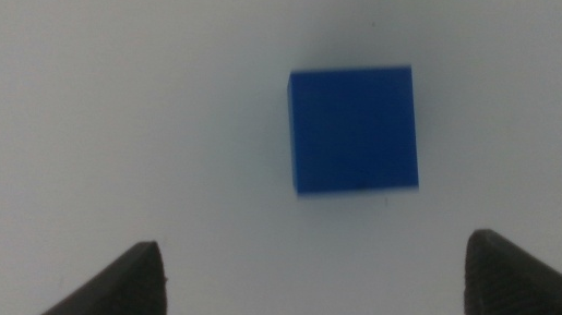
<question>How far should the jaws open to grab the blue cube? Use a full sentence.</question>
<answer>To fit around the blue cube, the fingers should spread 0.052 m.</answer>
